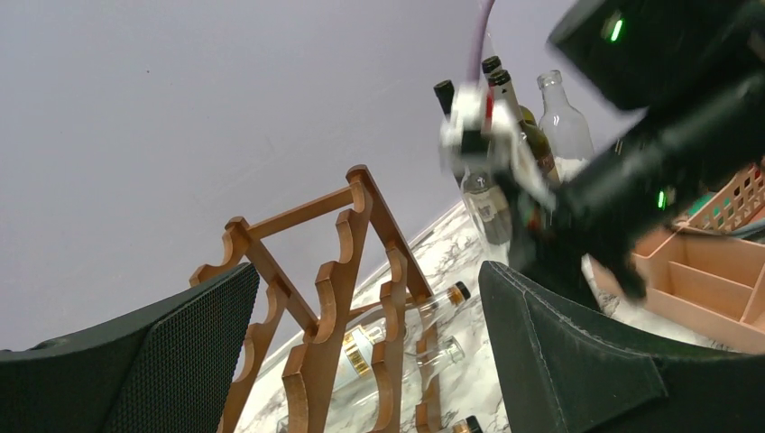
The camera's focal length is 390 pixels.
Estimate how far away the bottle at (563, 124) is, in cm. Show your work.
Physical size ≈ 12.8 cm
Endpoints: (539, 77), (580, 158)
Size in the image = √((580 - 539)² + (158 - 77)²) = 91 px
Distance from the camera = focal length × physical size / size in the image = 390 × 12.8 / 91 = 54.9 cm
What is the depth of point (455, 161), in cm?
22.6
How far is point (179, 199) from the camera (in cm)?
59.1
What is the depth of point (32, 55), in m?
0.469
